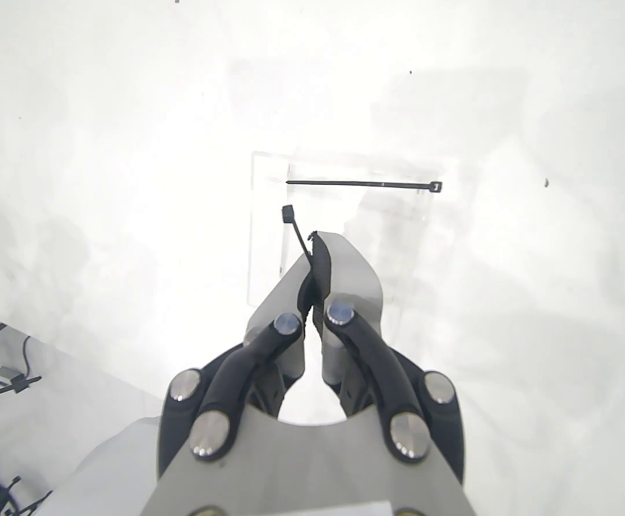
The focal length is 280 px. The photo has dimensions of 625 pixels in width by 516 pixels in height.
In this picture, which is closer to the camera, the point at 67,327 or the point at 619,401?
the point at 619,401

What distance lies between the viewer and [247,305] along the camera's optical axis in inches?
8.67

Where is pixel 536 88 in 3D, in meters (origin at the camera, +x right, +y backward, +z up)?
(0.109, -0.122, 0.082)

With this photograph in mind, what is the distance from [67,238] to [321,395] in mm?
296

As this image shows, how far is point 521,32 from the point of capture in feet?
0.385

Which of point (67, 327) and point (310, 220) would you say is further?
point (67, 327)

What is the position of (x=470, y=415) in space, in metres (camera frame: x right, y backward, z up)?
(0.114, -0.185, -0.113)

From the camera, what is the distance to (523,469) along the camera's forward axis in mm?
183

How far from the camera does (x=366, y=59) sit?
14.1 centimetres

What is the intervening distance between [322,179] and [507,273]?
12.5 centimetres

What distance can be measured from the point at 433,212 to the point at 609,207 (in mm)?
81

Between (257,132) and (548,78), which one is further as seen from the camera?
(257,132)

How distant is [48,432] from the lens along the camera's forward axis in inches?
92.59

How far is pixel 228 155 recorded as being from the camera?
0.185 metres

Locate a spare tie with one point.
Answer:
(361, 184)

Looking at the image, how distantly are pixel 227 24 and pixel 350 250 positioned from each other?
0.163 meters

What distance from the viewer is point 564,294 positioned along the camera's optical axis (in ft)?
0.475

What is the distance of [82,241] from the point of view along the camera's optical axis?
263 mm
